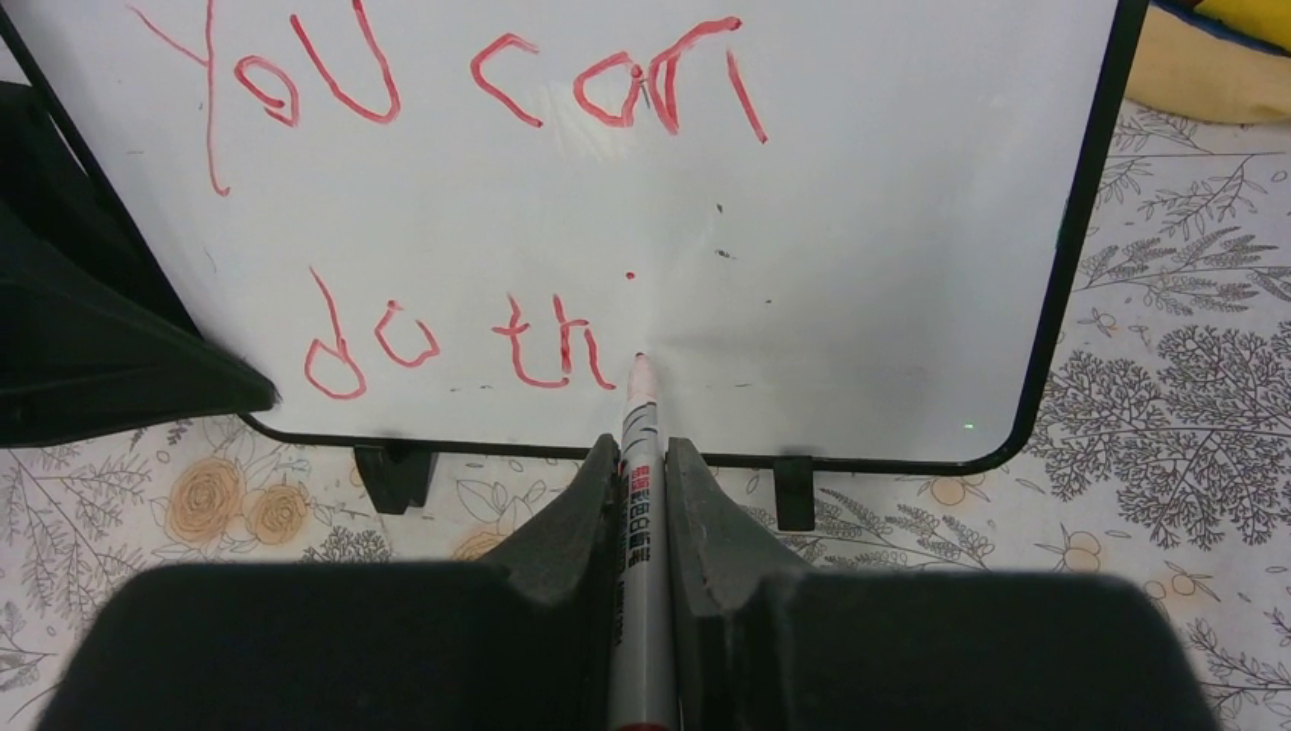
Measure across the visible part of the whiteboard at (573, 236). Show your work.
Actual size ~ 29.5 cm
Endpoints: (143, 236), (1081, 236)
Apparent size = 1081 - 143 = 938 px
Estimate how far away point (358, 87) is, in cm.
18.2
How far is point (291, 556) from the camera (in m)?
0.280
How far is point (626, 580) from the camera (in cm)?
9.9
